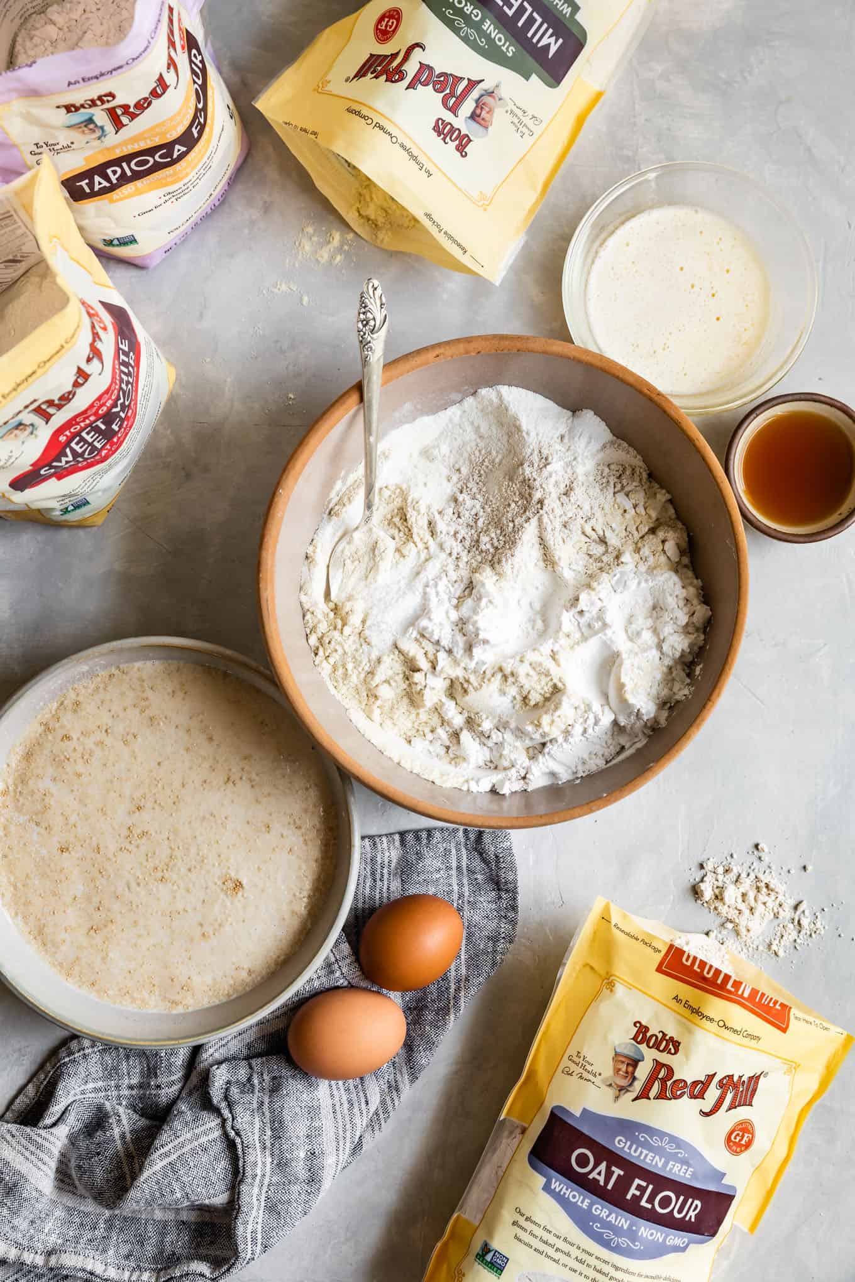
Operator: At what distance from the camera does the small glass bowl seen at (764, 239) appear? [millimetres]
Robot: 690 millimetres
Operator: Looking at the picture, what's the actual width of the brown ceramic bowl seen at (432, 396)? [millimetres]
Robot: 229 millimetres
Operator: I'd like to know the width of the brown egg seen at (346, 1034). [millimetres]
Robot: 44 millimetres
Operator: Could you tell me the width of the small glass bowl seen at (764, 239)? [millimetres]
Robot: 120 millimetres
